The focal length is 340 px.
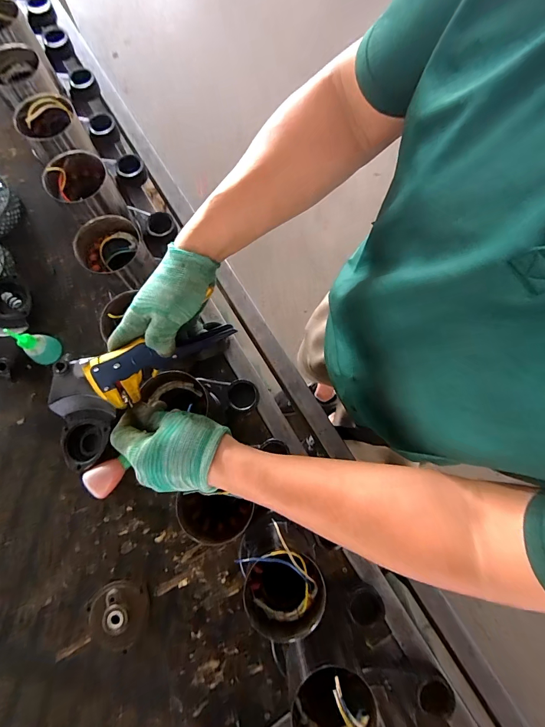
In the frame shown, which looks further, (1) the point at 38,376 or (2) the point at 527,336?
(1) the point at 38,376

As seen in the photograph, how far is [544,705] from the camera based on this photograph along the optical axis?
1249 millimetres

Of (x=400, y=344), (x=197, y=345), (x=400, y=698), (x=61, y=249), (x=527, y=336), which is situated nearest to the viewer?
(x=527, y=336)

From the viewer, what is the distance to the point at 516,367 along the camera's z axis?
22.3 centimetres

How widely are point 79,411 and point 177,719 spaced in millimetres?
474

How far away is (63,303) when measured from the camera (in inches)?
25.72

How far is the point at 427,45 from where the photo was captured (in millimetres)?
256

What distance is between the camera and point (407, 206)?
11.20 inches

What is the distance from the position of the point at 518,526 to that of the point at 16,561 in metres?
0.68

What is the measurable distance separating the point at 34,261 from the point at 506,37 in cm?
75.0

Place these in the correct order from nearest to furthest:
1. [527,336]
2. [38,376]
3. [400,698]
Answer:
[527,336] < [400,698] < [38,376]

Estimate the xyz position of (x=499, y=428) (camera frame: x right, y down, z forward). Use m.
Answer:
(0.161, 0.046, 0.243)

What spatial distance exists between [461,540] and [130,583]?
1.616 ft

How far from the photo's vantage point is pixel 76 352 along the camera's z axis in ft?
2.06

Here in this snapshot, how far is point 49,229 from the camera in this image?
0.68 m

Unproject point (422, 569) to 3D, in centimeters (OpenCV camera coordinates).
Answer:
(12.1, 16.5, 27.5)

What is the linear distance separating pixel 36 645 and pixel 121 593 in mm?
143

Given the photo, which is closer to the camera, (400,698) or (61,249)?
(400,698)

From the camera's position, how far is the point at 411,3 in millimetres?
244

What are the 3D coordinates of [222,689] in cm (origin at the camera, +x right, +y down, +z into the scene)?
(-7.3, 47.9, 50.4)

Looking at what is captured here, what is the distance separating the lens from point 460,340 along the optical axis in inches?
10.17
